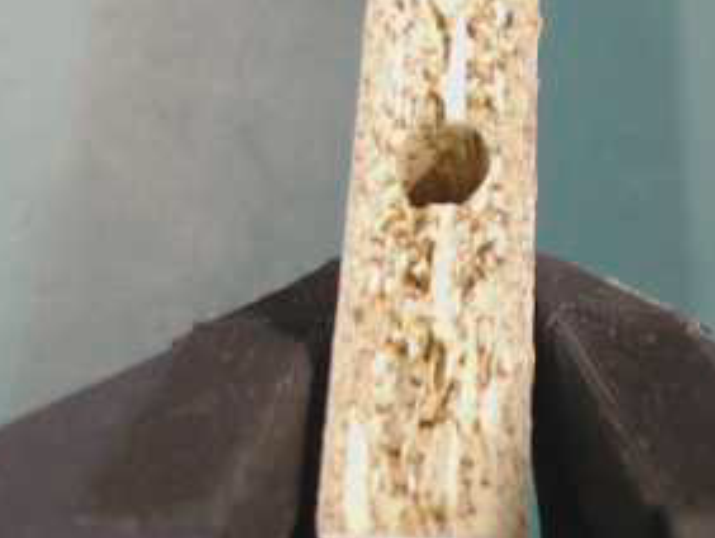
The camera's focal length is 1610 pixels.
> Quick one: depth of the spot at pixel column 556, row 191? No need to be exact.
That's 19cm.
> Between the spot at pixel column 135, row 237 and the spot at pixel column 115, row 57, how far is it? No need to be exact.
Straight line: 3cm.
> what is distance of the spot at pixel column 302, row 214 to the camera
No need to be exact.
About 19cm from the camera.
> How far back from the lens is the spot at pixel column 665, row 52? No need to be exact.
The depth is 20cm.
